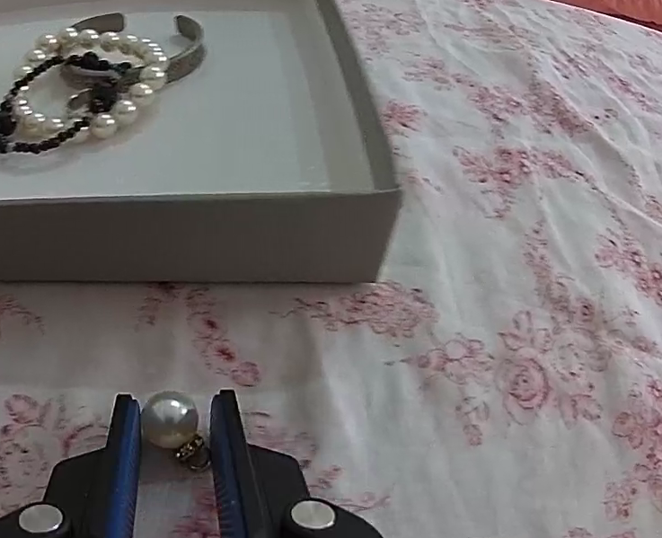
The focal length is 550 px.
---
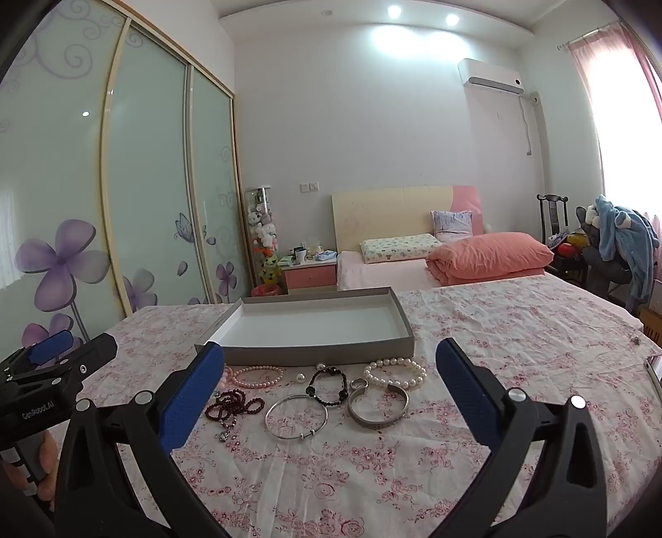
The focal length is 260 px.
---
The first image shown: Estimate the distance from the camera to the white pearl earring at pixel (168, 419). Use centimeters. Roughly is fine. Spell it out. eleven centimetres
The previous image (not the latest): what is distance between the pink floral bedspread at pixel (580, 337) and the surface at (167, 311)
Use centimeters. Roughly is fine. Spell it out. twelve centimetres
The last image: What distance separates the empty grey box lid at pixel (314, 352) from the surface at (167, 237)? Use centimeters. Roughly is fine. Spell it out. one hundred thirty-seven centimetres
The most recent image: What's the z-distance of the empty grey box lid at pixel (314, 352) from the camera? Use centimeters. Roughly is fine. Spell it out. thirty-three centimetres
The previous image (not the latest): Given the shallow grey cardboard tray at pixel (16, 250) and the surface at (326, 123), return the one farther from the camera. the surface at (326, 123)
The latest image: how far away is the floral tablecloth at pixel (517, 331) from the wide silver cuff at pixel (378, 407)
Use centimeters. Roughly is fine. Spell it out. twenty-seven centimetres
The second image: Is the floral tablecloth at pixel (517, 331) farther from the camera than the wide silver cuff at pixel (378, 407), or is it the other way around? the floral tablecloth
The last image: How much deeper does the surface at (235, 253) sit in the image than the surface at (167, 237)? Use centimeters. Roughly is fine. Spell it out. ninety-two centimetres
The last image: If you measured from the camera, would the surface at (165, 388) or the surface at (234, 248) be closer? the surface at (165, 388)
